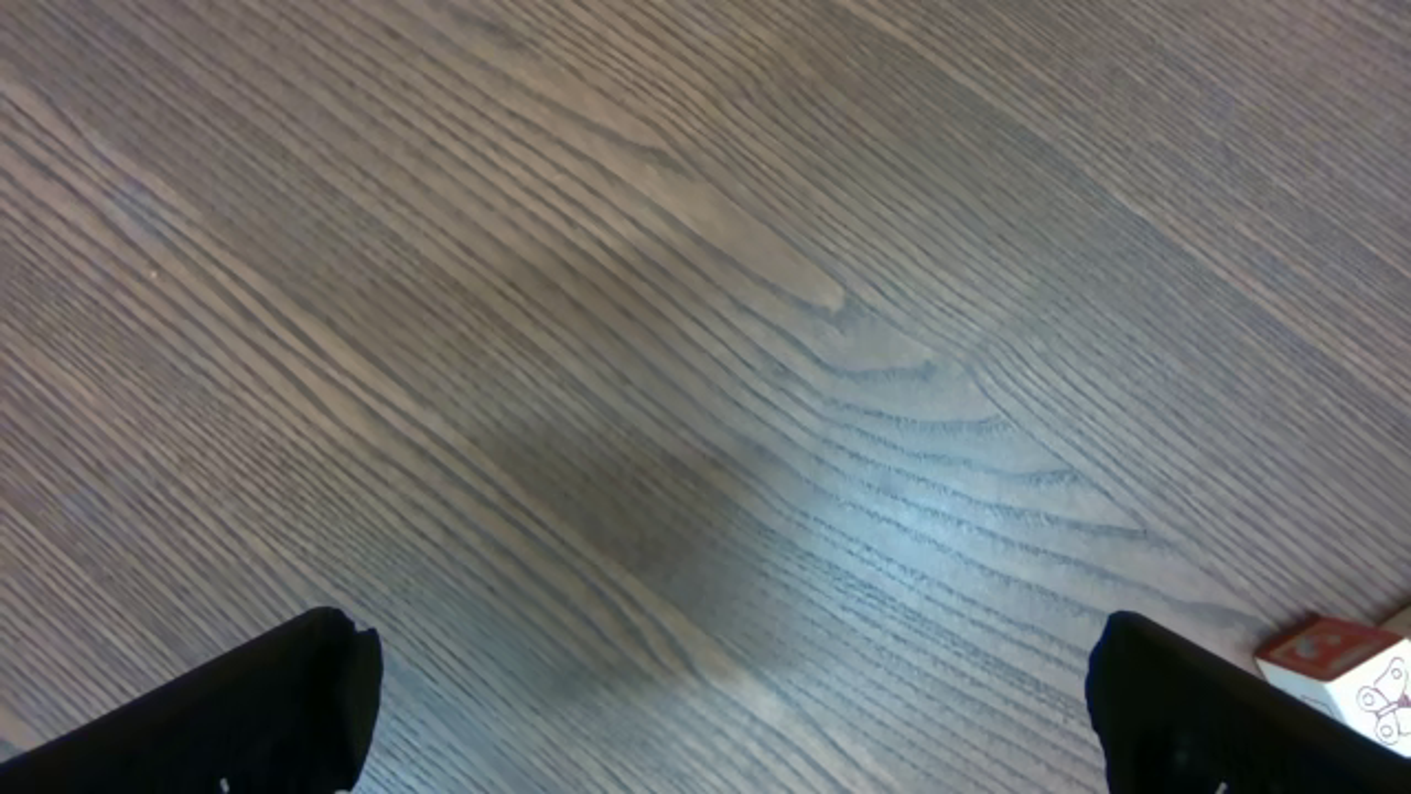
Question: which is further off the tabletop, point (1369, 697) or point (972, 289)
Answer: It's point (1369, 697).

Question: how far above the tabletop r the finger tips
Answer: I'd estimate 5.9 in.

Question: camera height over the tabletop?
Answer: It's 9.8 in up.

